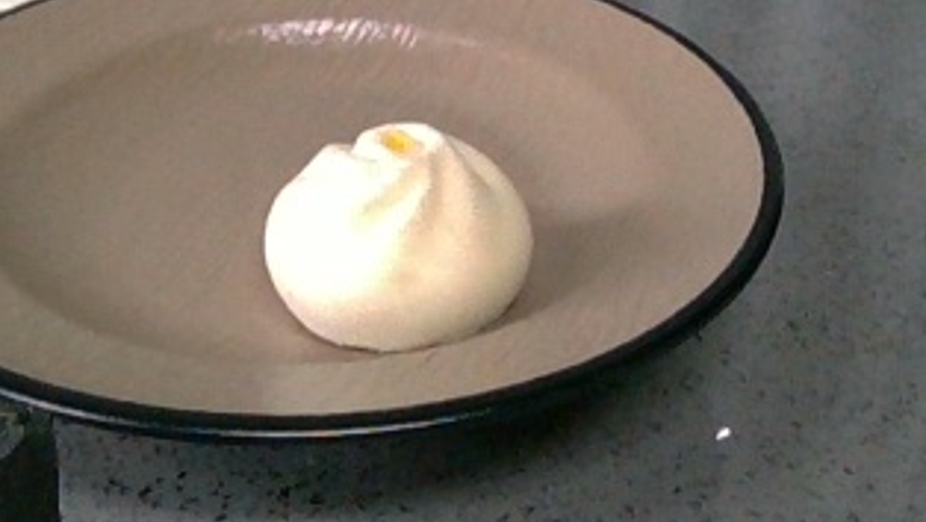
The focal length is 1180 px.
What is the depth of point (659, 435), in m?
0.267
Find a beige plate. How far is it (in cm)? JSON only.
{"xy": [60, 151], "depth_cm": 31.9}
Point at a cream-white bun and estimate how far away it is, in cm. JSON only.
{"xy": [399, 237], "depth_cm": 23.7}
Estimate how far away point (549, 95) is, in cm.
34.1
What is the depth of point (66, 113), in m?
0.328
